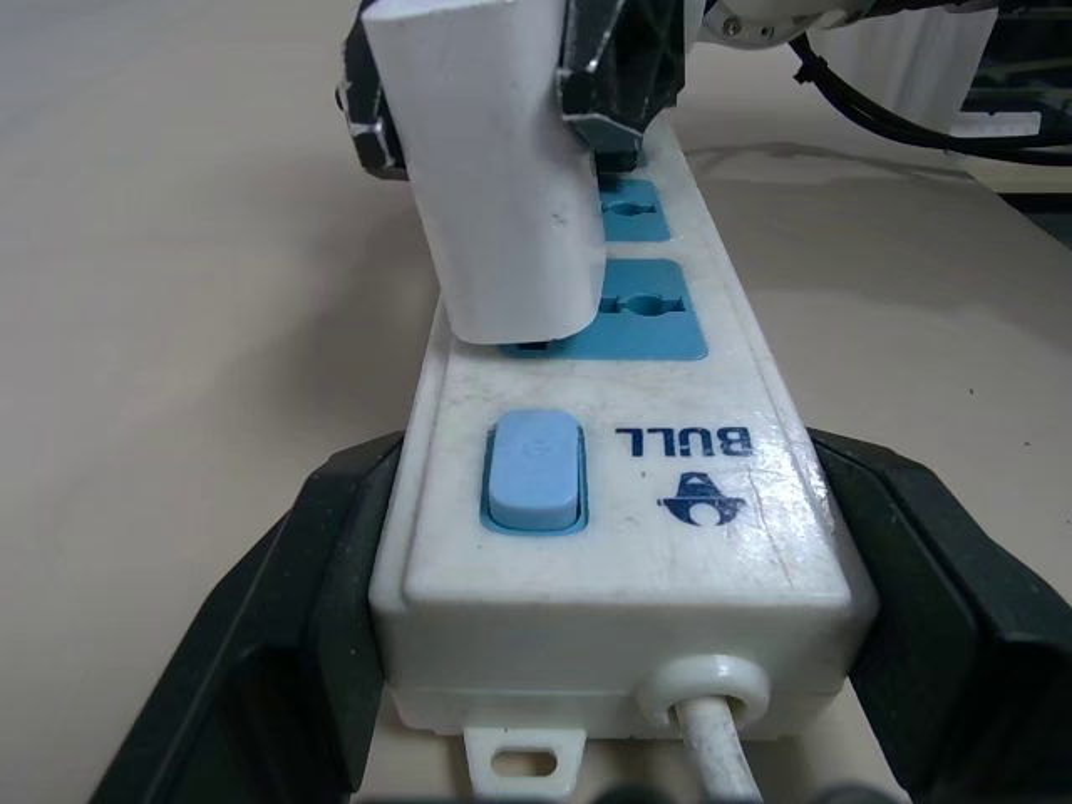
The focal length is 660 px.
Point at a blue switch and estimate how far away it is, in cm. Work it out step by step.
Pixel: (533, 493)
Edge pixels: (488, 470), (582, 470)
Span in pixels = 582 − 488 = 94 px
Actual span ≈ 1.2 cm
Depth = focal length × actual span / span in pixels = 660 × 1.2 / 94 = 8.4 cm
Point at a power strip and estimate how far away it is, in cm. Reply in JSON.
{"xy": [709, 577], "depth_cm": 7.5}
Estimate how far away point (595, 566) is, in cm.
7.5
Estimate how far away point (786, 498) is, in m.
0.082
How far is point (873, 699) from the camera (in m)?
0.074
